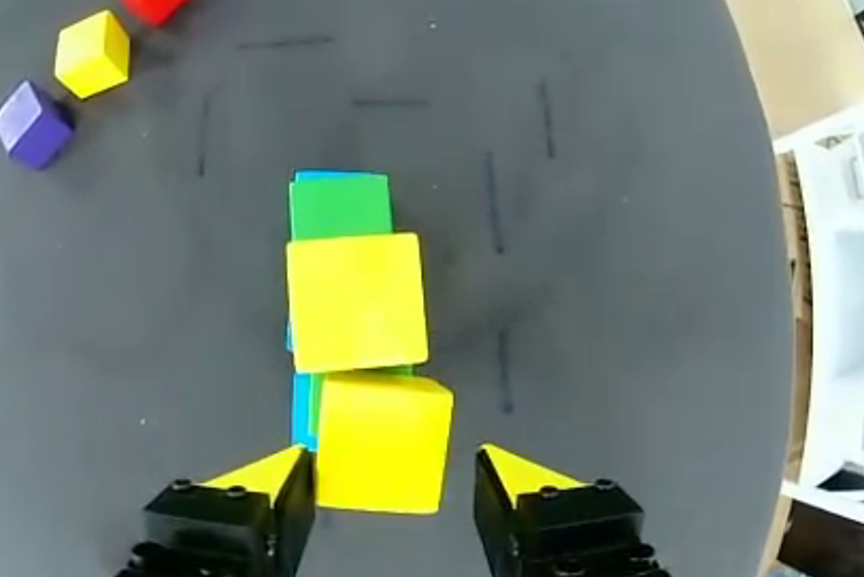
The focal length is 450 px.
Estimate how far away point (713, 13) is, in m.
0.221
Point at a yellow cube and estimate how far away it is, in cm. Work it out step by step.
Location: (384, 422)
Endpoints: (321, 438), (446, 448)
Size in pixels = sqrt((446 - 321)**2 + (448 - 438)**2) = 125 px
Actual size ~ 2.9 cm
Distance from the camera = focal length * actual size / size in pixels = 450 * 2.9 / 125 = 10.4 cm
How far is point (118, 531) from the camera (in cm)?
16.6
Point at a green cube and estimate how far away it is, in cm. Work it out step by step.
Location: (341, 207)
Endpoints: (289, 210), (391, 202)
Size in pixels = sqrt((391 - 289)**2 + (210 - 202)**2) = 102 px
Actual size ~ 3.0 cm
Distance from the camera = focal length * actual size / size in pixels = 450 * 3.0 / 102 = 13.2 cm
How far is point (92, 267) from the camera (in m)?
0.173
